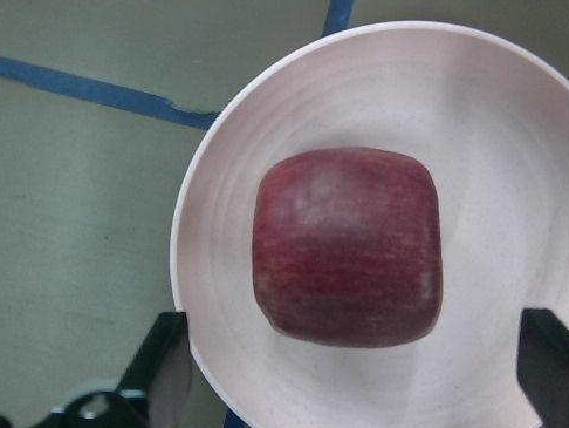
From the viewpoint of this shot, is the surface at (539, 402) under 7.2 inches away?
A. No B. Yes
B.
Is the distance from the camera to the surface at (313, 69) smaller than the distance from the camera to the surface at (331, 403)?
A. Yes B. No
A.
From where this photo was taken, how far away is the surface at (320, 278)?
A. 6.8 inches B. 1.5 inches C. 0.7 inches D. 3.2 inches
A.
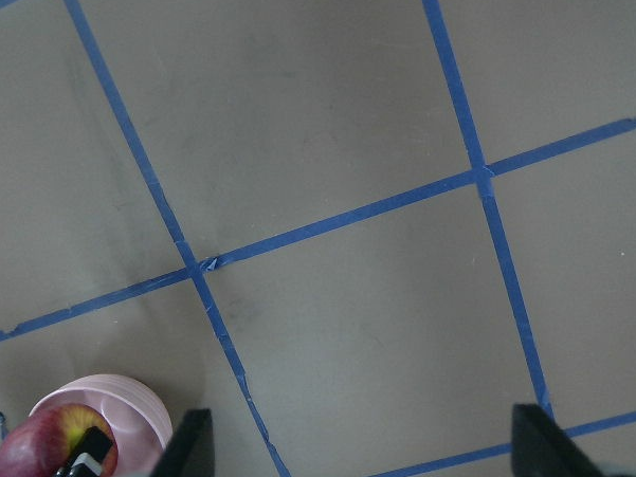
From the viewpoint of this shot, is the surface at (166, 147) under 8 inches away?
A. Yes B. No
B.
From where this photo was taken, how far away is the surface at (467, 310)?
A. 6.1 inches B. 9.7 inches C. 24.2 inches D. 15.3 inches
D.
